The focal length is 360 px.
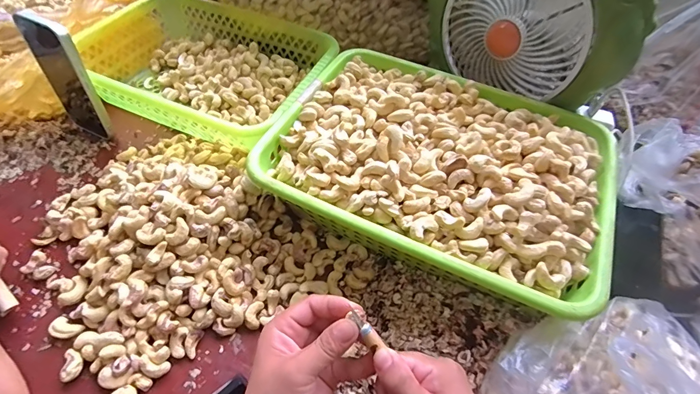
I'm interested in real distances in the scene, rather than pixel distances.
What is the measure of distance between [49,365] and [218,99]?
0.360m

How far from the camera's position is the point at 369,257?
396mm

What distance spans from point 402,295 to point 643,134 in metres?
0.315

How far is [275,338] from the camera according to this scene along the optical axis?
10.48 inches

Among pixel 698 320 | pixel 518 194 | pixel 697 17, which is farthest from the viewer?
pixel 697 17

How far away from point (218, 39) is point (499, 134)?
0.473m

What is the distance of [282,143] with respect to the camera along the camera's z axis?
0.396 m

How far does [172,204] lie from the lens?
0.356 metres

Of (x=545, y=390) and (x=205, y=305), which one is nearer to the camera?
(x=545, y=390)

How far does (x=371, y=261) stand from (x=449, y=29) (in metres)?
0.343

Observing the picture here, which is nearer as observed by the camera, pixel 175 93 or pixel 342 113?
pixel 342 113

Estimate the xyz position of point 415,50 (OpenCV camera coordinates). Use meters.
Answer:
(0.111, -0.250, 0.614)

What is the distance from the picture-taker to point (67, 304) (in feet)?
1.180

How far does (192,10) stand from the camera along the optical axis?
598 millimetres

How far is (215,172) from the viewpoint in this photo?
400 millimetres

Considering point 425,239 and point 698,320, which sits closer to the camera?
point 425,239

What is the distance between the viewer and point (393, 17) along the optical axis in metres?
0.572

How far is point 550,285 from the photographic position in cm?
30.1

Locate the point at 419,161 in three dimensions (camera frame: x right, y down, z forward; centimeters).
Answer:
(7.0, -3.6, 35.9)

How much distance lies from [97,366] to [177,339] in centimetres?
7.1

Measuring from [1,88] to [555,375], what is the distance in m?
0.680

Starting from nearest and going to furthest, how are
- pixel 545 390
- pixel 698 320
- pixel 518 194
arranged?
1. pixel 545 390
2. pixel 518 194
3. pixel 698 320

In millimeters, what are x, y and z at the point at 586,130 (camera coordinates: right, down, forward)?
(274, -76, 416)
